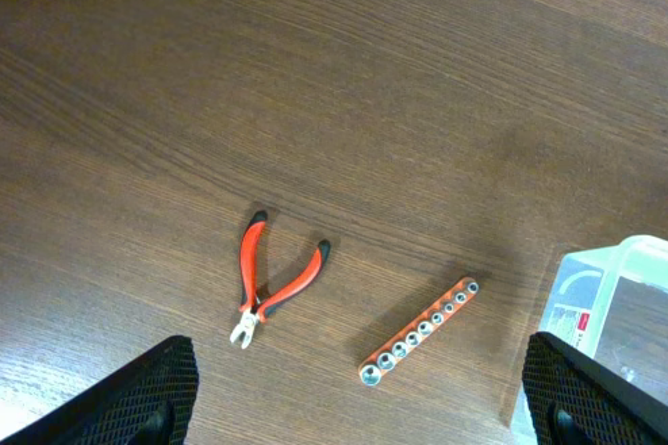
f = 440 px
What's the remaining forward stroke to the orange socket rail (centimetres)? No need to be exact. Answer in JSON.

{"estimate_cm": 21}

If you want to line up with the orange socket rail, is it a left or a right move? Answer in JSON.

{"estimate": "right"}

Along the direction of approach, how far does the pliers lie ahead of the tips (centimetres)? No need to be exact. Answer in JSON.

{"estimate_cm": 21}

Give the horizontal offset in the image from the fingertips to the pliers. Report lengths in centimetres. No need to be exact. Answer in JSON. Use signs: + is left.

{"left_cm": 9}

